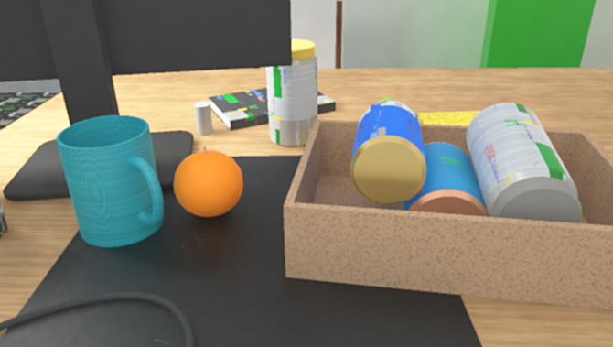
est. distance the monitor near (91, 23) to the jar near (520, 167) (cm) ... 46.6
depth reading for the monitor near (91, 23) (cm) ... 53.1
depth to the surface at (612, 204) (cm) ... 45.8
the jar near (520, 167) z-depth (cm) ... 40.0
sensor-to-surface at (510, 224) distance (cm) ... 38.0
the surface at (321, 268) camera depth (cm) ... 42.9
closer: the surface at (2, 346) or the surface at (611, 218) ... surface at (2, 346)
